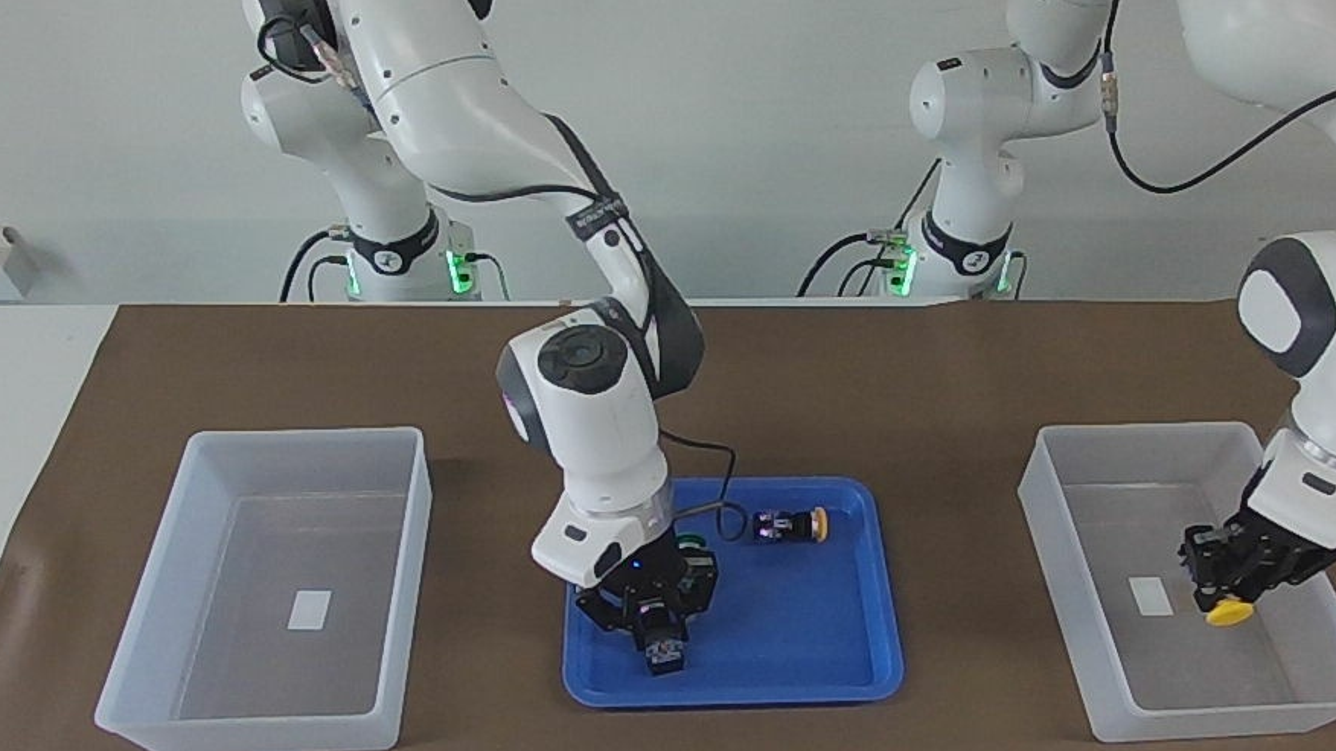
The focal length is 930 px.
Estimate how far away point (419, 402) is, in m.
1.14
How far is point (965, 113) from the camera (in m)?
1.12
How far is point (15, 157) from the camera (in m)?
1.73
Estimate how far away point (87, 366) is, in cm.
115.2
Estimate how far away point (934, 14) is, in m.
1.59
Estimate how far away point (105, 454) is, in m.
1.08
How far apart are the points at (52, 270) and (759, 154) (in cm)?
147.5
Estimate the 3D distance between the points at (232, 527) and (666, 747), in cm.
53.5
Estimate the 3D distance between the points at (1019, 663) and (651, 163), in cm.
124.0
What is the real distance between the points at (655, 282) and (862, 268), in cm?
78.6
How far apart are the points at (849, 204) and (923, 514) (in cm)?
104.8
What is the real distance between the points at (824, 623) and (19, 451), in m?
0.94
